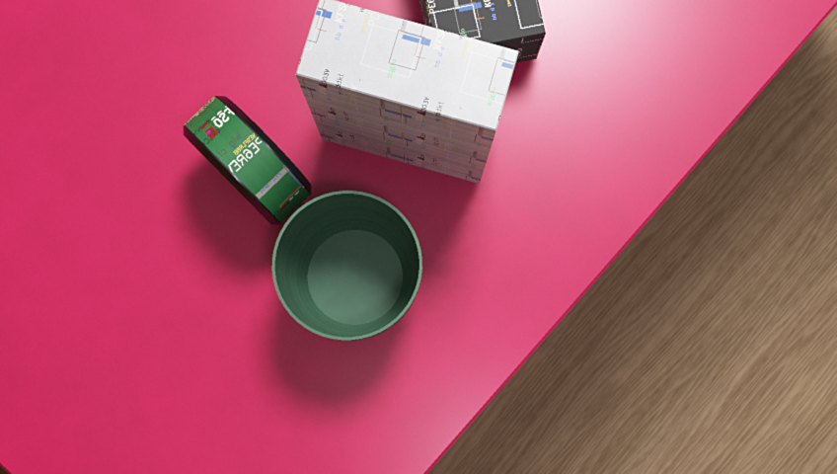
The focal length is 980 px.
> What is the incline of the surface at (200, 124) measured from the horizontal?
39 deg
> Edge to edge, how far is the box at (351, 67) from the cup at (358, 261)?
39 mm
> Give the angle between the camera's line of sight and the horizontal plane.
82 deg
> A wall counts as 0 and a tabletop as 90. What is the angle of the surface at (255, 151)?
76 deg
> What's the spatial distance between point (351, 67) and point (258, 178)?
99 mm
